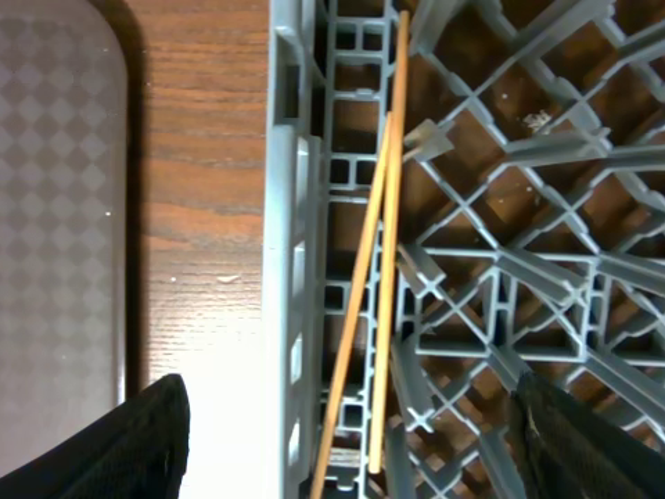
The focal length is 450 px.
| straight-line distance the spot at <287, 398> to the spot at <32, 320> (millimetres) | 192 |
| straight-line distance the spot at <352, 158> to the spot at <352, 88> (millimetres) | 37 |
| straight-line distance the spot at <463, 94> to the spot at <527, 392> (millimetres) | 167 |
| the spot at <287, 398> minus the spot at <527, 392> depth (millimetres) | 79 |
